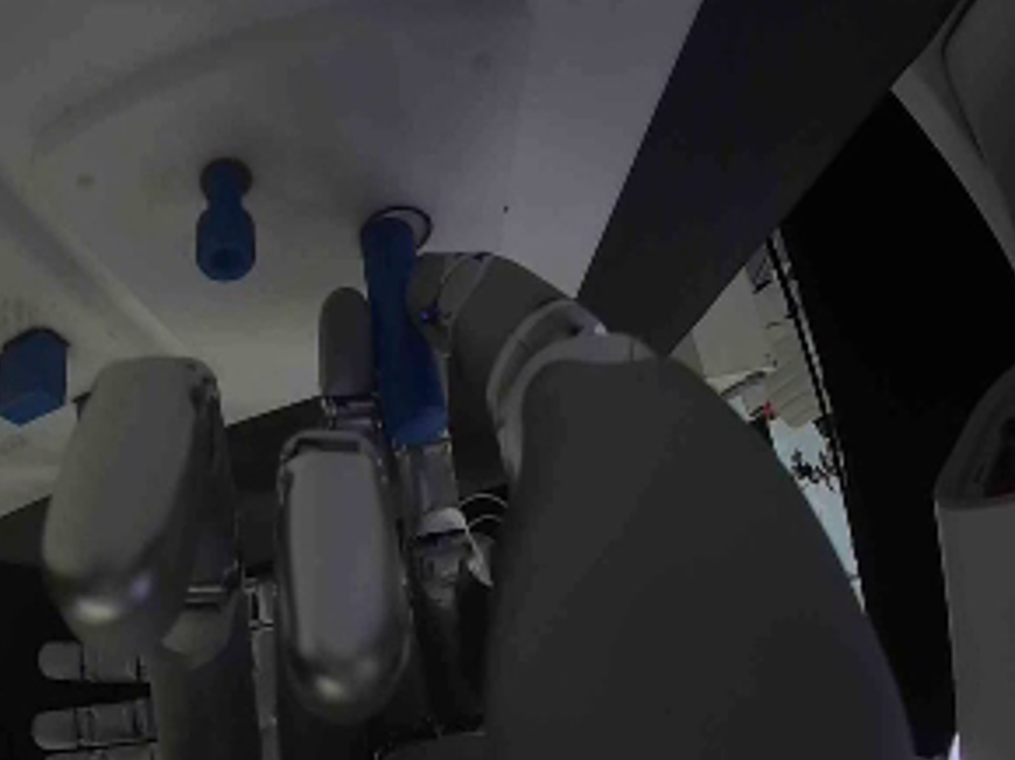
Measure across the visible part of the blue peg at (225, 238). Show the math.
Real span ≈ 2.4 cm
Endpoints: (225, 159), (225, 281)
Apparent span = 281 − 159 = 122 px
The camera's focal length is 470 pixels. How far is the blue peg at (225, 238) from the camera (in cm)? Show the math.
Depth = focal length × real span / apparent span = 470 × 2.4 / 122 = 9.2 cm
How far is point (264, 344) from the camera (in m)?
0.16
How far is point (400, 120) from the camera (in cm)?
9.9
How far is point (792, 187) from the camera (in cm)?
19.3
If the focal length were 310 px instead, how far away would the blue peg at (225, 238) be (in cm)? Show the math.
Depth = focal length × real span / apparent span = 310 × 2.4 / 122 = 6.1 cm
